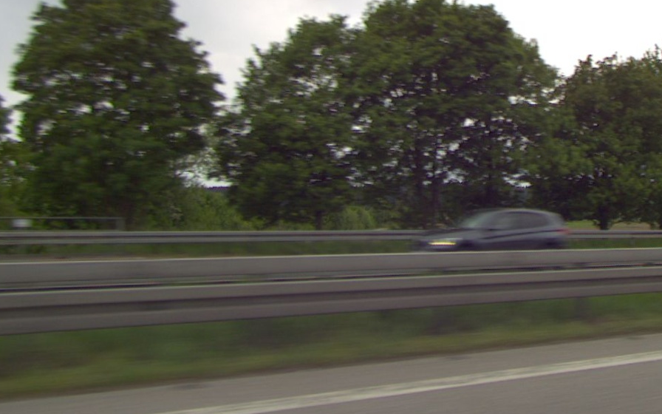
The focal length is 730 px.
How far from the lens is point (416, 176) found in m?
32.0

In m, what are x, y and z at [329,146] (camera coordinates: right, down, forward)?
(0.04, -2.20, 27.56)

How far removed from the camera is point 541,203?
40314 millimetres

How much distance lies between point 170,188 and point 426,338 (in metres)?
21.6

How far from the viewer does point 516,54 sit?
29146 millimetres

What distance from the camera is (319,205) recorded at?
93.8ft

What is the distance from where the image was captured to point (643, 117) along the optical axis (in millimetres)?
33843

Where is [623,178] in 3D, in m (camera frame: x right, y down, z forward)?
(13.76, -1.28, 32.60)

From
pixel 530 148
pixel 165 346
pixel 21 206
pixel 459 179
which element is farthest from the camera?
pixel 21 206

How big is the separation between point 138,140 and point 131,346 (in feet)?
64.1

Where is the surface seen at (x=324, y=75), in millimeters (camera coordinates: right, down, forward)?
(-180, -4909, 28627)

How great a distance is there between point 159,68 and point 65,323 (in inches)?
865

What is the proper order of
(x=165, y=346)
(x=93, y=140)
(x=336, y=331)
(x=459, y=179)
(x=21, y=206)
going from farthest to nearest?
(x=21, y=206), (x=459, y=179), (x=93, y=140), (x=336, y=331), (x=165, y=346)

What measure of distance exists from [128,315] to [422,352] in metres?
2.70

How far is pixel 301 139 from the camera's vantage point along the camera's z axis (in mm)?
27962

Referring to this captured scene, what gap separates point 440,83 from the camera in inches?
1166

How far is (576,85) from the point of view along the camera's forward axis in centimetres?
3730

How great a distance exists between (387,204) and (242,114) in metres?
7.25

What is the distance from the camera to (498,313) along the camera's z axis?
8632 mm

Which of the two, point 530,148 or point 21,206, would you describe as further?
point 21,206

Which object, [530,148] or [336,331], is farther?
[530,148]

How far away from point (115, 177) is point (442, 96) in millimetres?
14742

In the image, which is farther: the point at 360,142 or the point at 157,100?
the point at 360,142
